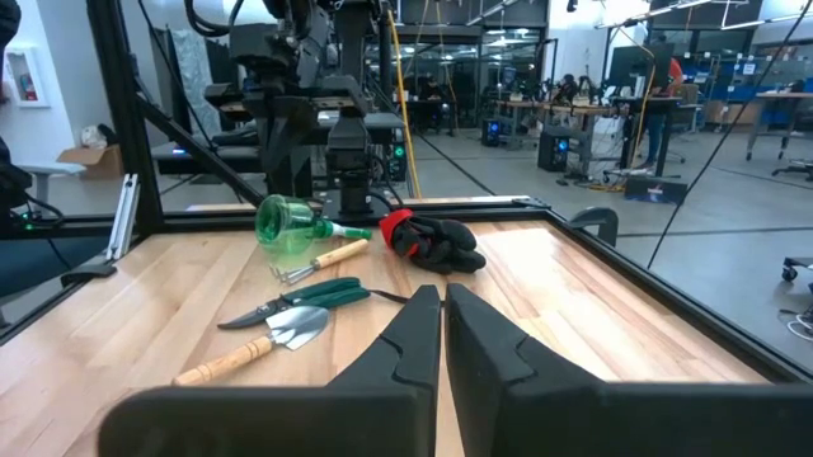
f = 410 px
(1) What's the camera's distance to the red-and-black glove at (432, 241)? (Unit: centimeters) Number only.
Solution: 58.1
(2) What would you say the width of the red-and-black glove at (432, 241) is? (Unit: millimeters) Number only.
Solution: 74
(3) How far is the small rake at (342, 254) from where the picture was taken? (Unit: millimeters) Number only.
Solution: 602
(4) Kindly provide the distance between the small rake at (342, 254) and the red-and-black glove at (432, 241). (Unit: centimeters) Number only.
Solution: 13.3
